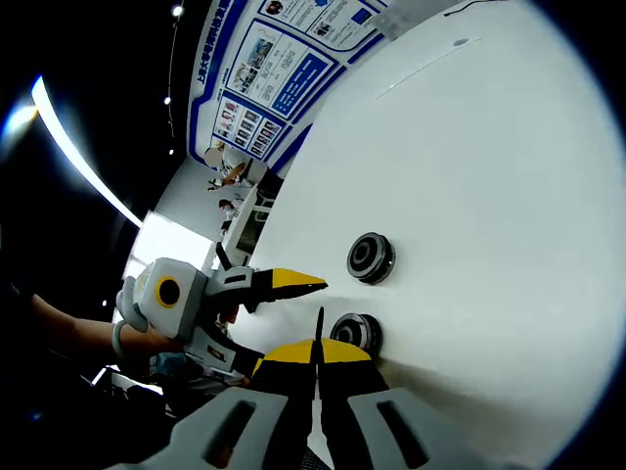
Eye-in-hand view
### Need to know if the spot at (456, 299) is further from the camera than the spot at (227, 227).
no

### What's the range from the camera to the spot at (479, 135), in inches?
4.8 in

### Camera distance of the spot at (181, 173), in inches?
135.7 in

### Which of these two is further from the camera: the spot at (406, 242), the spot at (176, 247)?
the spot at (176, 247)

### what is distance of the spot at (222, 365) to the camera
Use inches.
5.8 in

### How far is it from the spot at (456, 299) over to the spot at (227, 227), in inches?
126.6 in

### dist the spot at (406, 242) to the spot at (176, 247), in inches?
164.1 in

